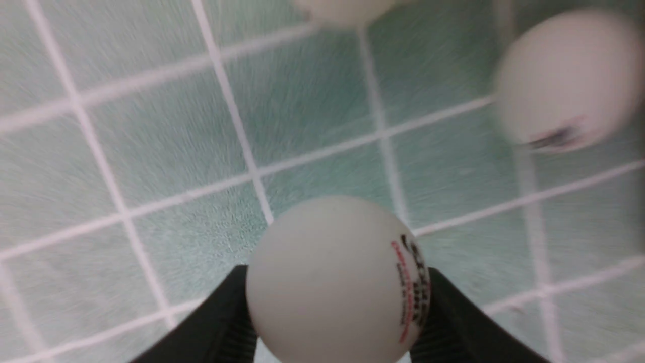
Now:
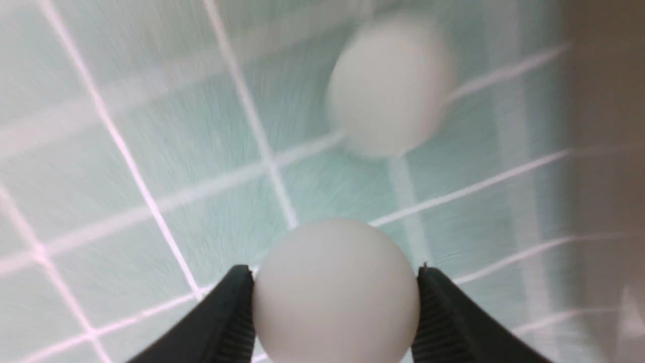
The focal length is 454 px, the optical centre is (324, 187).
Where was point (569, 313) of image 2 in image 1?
out of view
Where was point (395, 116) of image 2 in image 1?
out of view
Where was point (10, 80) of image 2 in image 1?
out of view
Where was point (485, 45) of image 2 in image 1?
out of view
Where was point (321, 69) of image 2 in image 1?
out of view
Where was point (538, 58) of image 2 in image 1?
out of view
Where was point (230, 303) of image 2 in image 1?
on the gripper
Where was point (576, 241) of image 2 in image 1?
out of view
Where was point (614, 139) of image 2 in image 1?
out of view
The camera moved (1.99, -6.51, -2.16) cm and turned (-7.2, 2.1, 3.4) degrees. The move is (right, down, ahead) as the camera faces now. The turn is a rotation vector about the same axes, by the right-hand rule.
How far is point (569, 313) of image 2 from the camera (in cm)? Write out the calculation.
Same point in image 1: out of view, so can't triangulate
Estimated depth ≈ 21.7 cm
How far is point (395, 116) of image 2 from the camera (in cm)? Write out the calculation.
Same point in image 1: out of view, so can't triangulate
Estimated depth ≈ 17.2 cm
